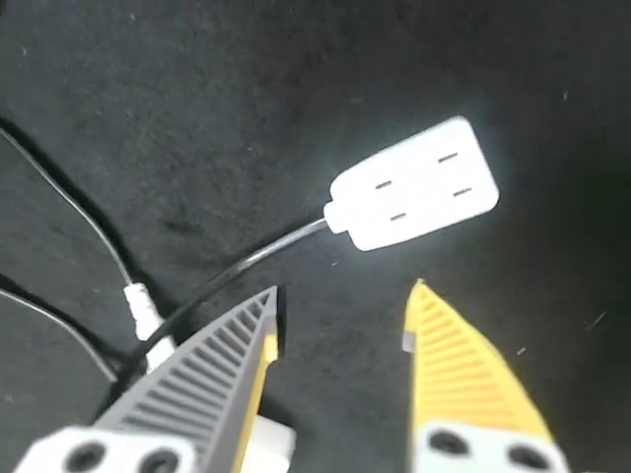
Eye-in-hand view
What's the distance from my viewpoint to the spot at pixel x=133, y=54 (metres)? Estimated at 0.17 metres.
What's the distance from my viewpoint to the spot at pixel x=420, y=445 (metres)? Estimated at 0.07 metres.
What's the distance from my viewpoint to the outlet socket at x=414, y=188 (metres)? Estimated at 0.14 metres.
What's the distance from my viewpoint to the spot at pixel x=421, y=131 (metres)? Estimated at 0.16 metres.
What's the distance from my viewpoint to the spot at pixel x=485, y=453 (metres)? Estimated at 0.07 metres.
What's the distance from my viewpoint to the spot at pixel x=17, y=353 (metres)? Estimated at 0.21 metres.
